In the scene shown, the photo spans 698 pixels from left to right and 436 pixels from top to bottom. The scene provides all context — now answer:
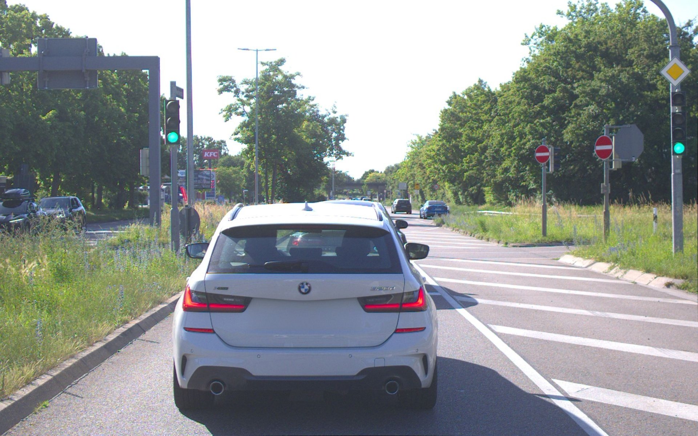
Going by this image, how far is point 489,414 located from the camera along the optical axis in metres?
8.84

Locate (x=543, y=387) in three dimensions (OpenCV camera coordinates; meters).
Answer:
(1.57, 1.37, 9.90)

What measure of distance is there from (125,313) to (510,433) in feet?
21.7

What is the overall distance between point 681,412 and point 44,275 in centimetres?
970

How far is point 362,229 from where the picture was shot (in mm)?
8034

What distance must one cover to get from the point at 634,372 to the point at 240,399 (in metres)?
4.58

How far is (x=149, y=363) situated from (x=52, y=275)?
5.82 m

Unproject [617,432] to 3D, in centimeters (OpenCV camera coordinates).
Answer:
(175, 141, 809)

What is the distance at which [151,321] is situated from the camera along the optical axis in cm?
1400

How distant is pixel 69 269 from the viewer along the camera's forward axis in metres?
15.7

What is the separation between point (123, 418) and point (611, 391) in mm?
3833

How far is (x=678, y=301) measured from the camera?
18.5 meters

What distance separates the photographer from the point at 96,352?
1129 centimetres

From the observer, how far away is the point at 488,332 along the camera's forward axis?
13855 millimetres

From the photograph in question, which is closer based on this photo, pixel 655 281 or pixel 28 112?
pixel 655 281

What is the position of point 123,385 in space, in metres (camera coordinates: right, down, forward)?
(-1.79, 1.37, 9.97)

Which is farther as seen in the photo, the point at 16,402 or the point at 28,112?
the point at 28,112

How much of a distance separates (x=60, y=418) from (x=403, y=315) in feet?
8.32

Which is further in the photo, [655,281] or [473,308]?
[655,281]

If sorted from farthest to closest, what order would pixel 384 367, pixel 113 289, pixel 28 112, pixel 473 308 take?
pixel 28 112, pixel 473 308, pixel 113 289, pixel 384 367

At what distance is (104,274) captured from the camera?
683 inches

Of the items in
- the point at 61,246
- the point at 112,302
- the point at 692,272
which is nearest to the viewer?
the point at 112,302

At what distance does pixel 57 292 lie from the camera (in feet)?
44.9
